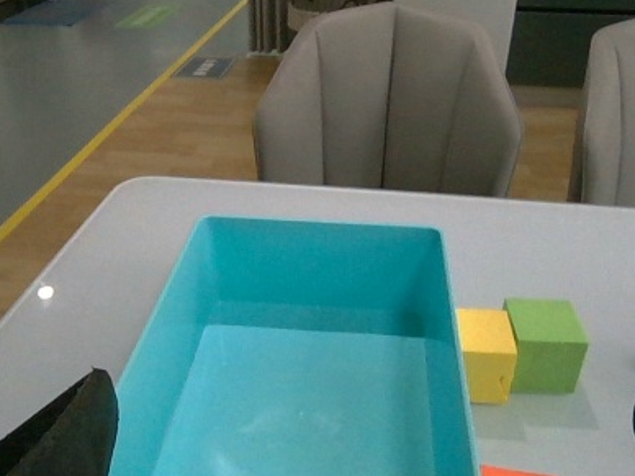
The offset in depth of the surface at <285, 95> relative to the green cube @ <545, 342> is forty-seven centimetres.
The distance separating the surface at <457, 161> and the surface at <229, 373> is roughly sixty centimetres.
The camera's distance to the surface at <390, 105> comes out to one hundred five centimetres.
The segment joining the yellow cube @ <488, 354> and the green cube @ <545, 342> has a length of five centimetres.
The yellow cube @ <488, 354> lies at roughly fifty-three centimetres from the camera.
The camera depth at the surface at <465, 144> is one hundred three centimetres.
Along the camera's viewing axis, the surface at <403, 262> is sixty-four centimetres out.
The distance between the lens and the surface at <457, 161> is one hundred five centimetres.
